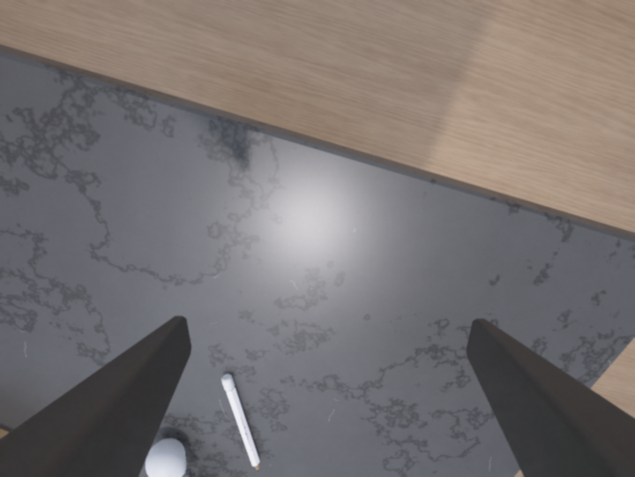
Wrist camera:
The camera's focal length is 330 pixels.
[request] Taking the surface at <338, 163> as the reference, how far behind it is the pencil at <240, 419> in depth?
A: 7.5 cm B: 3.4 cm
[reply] A: 7.5 cm
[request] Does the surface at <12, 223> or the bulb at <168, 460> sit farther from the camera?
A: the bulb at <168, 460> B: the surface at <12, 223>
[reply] A: the bulb at <168, 460>
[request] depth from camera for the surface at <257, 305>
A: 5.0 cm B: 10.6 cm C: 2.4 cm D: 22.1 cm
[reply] D: 22.1 cm
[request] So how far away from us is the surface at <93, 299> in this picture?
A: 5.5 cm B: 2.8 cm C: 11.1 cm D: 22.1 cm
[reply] D: 22.1 cm
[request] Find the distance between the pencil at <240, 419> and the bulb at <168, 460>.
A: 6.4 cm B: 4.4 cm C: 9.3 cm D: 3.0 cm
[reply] A: 6.4 cm
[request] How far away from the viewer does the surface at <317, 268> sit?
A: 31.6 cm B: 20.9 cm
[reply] B: 20.9 cm
